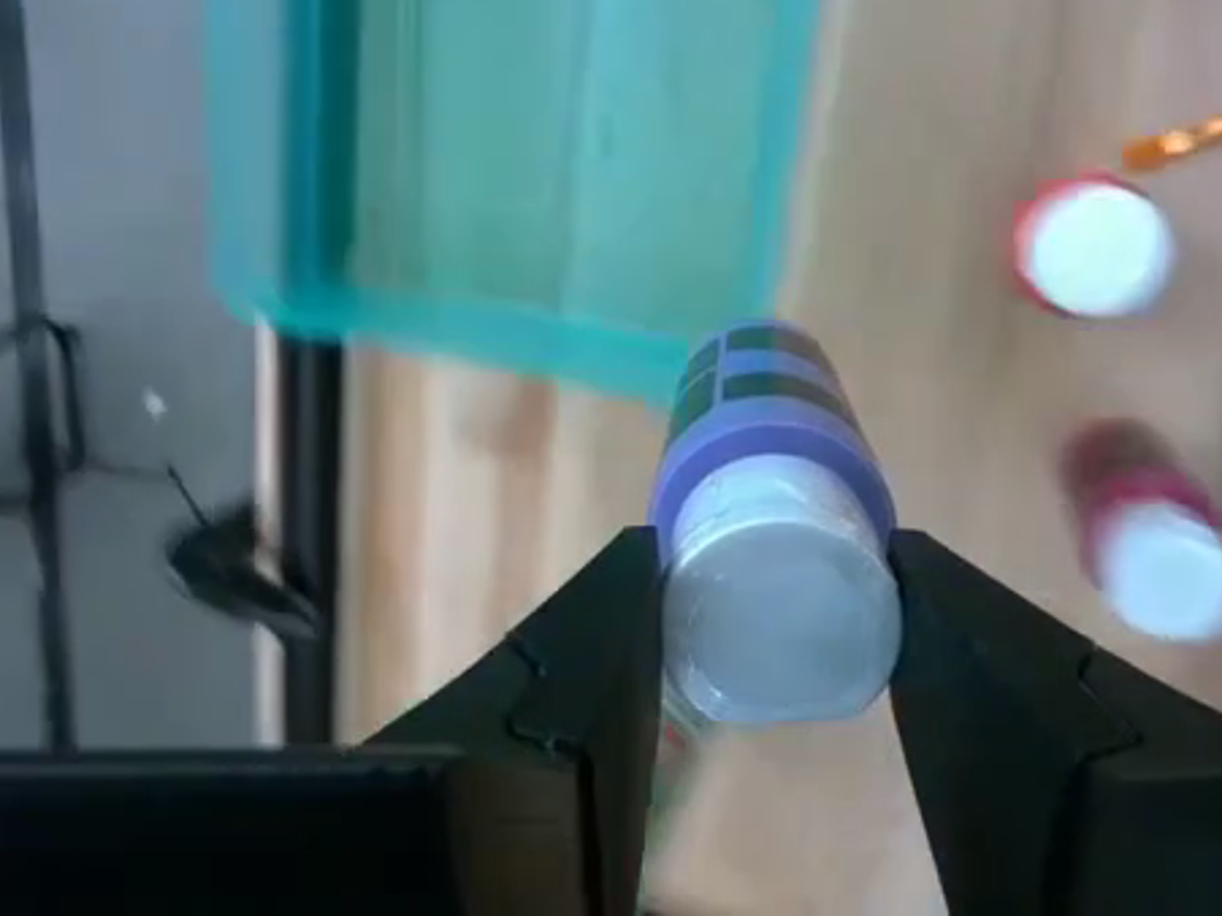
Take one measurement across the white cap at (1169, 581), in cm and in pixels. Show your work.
True span ≈ 2.8 cm
Edges: (1144, 632), (1201, 518)
Apparent span = sqrt((1201 - 1144)^2 + (632 - 518)^2) = 127 px
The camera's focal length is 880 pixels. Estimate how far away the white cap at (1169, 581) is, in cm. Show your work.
Depth = focal length * true span / apparent span = 880 * 2.8 / 127 = 19.4 cm
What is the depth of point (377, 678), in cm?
39.0
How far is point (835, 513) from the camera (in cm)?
9.5
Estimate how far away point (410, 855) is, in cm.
3.5
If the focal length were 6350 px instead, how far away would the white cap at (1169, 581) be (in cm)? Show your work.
Depth = focal length * true span / apparent span = 6350 * 2.8 / 127 = 140.0 cm
